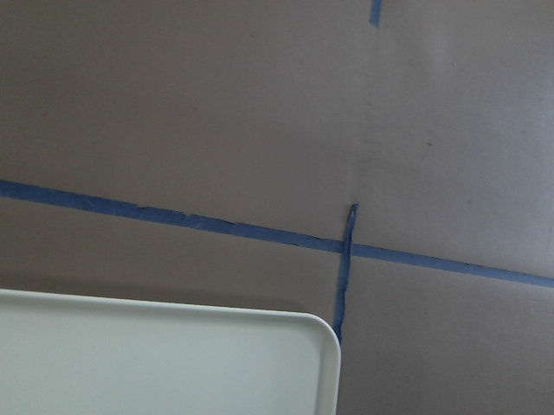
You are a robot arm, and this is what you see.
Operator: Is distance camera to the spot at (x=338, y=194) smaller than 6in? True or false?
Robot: false
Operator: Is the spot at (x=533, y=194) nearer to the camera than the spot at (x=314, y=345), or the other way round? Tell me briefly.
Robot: The spot at (x=314, y=345) is closer to the camera.
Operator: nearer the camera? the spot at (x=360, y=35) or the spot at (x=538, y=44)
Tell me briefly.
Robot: The spot at (x=360, y=35) is closest.
